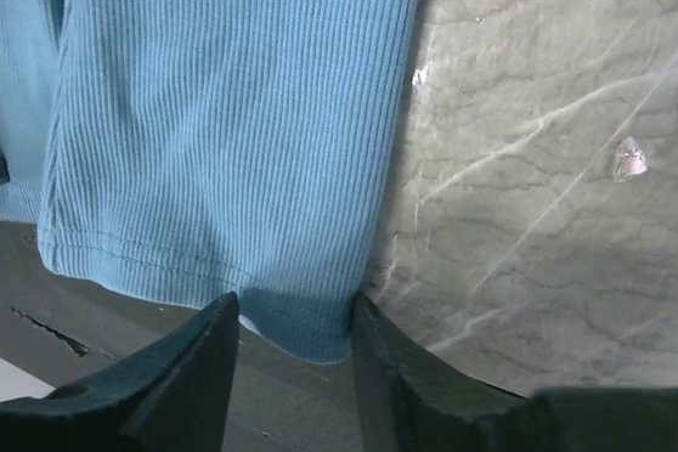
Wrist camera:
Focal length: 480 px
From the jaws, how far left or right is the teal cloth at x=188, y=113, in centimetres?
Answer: left: 2.8 centimetres
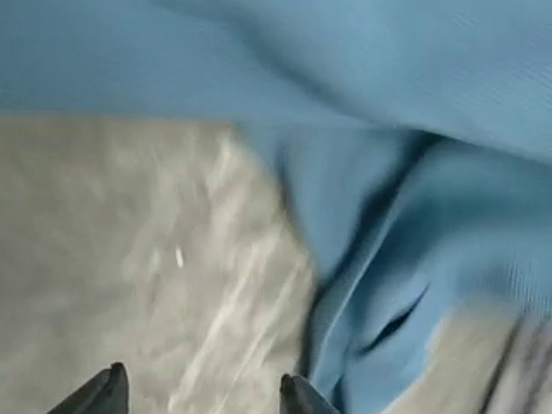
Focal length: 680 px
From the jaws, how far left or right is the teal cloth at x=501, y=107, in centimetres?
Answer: right: 7.9 centimetres
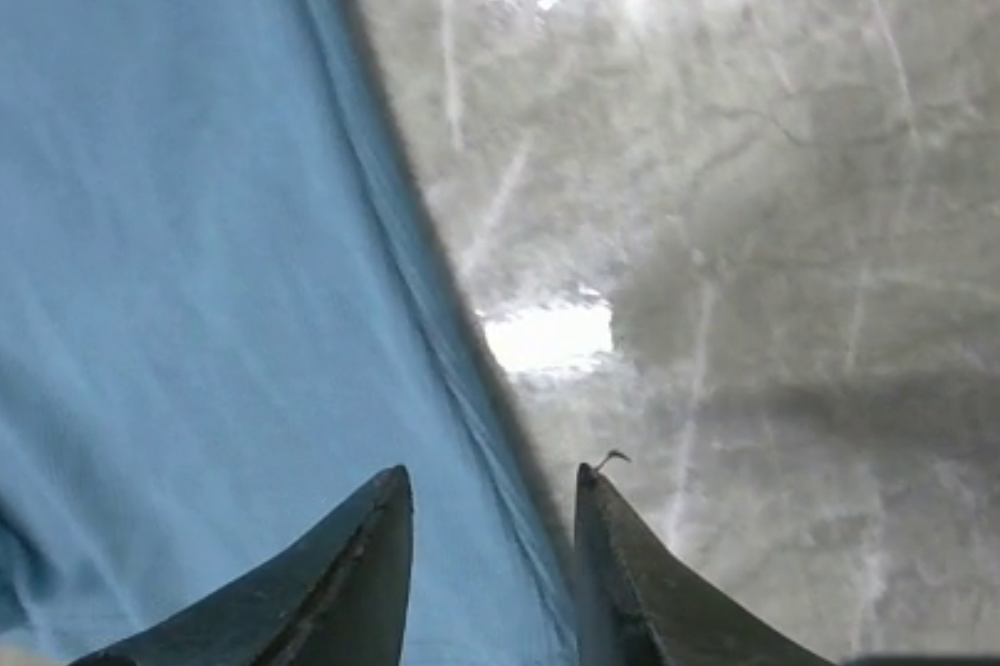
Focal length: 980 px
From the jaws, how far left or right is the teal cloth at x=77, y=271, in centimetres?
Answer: left: 10.3 centimetres
